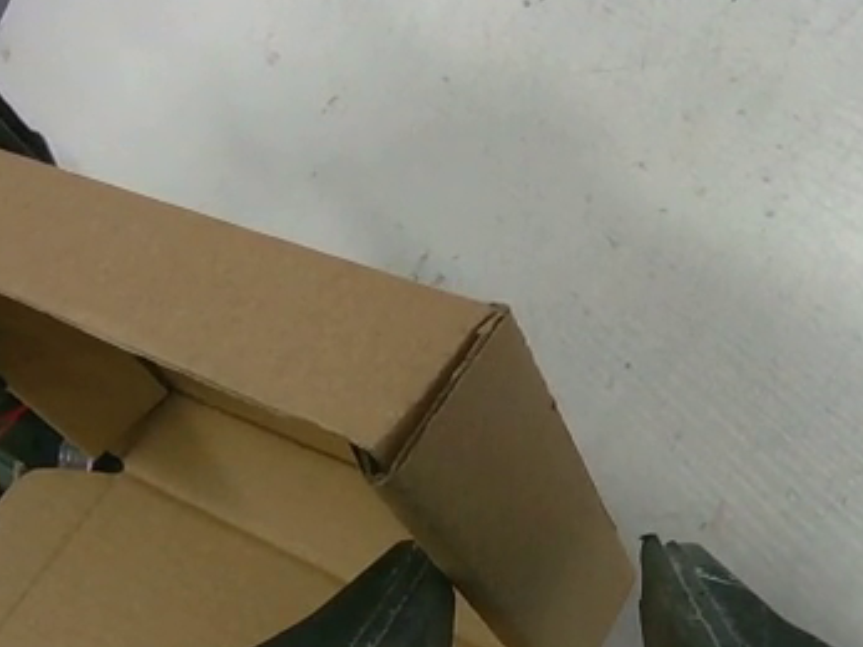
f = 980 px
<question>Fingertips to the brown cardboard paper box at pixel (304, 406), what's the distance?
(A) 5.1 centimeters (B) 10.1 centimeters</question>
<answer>(A) 5.1 centimeters</answer>
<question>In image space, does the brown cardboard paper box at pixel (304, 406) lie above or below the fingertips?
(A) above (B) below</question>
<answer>(A) above</answer>
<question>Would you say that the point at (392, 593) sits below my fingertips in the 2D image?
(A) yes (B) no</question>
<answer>(A) yes</answer>
